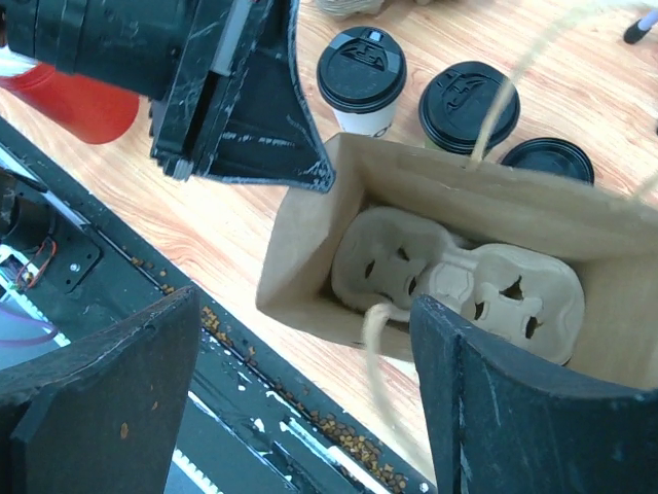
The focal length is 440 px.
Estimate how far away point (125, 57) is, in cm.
16.0
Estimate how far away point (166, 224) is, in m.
0.55
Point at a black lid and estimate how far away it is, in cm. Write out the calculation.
Position in the image: (360, 67)
Edge pixels: (317, 70), (405, 70)
Span in pixels = 405 - 317 = 88 px
Real span ≈ 8.6 cm
Distance = focal length · real span / span in pixels = 440 · 8.6 / 88 = 43.0 cm
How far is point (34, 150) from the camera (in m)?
0.61
